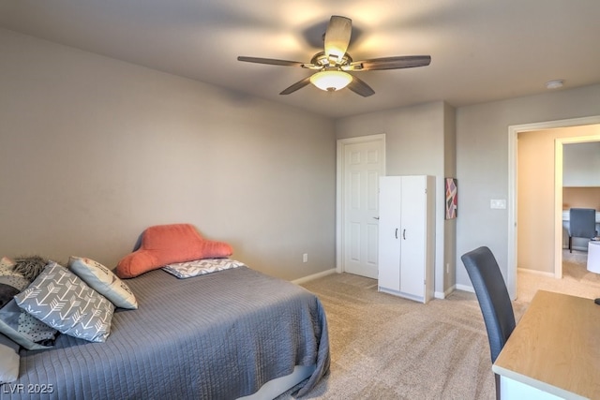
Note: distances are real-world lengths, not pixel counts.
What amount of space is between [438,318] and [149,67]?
371 cm

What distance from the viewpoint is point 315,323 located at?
203cm

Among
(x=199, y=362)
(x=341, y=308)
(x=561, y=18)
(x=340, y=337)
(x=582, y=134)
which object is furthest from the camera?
(x=582, y=134)

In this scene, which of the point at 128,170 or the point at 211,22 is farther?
the point at 128,170

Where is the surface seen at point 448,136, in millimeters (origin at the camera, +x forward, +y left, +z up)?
(3762, -1867, 801)

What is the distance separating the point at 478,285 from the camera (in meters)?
1.37

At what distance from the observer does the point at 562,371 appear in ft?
3.10

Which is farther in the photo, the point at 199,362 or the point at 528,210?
the point at 528,210

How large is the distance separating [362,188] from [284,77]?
2.18 meters

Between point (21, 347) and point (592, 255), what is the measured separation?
330 centimetres

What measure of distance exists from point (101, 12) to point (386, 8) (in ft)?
5.82

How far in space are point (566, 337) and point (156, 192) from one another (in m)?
2.96

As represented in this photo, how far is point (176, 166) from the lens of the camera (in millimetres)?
2938

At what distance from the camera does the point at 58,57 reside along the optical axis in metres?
2.29

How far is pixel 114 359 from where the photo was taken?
1250 millimetres

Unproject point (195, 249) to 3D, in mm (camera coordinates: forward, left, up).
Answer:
(2805, 979, -465)

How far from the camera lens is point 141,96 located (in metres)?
2.71

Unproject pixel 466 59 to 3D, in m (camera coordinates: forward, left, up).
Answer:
(2.50, -1.39, 1.17)

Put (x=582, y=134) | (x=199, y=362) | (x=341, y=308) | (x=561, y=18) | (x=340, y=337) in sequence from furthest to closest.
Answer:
(x=582, y=134) → (x=341, y=308) → (x=340, y=337) → (x=561, y=18) → (x=199, y=362)

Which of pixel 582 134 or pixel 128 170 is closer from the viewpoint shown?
pixel 128 170

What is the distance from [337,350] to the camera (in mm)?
2422

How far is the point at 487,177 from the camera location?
3.71 metres

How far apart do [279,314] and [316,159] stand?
2.89 meters
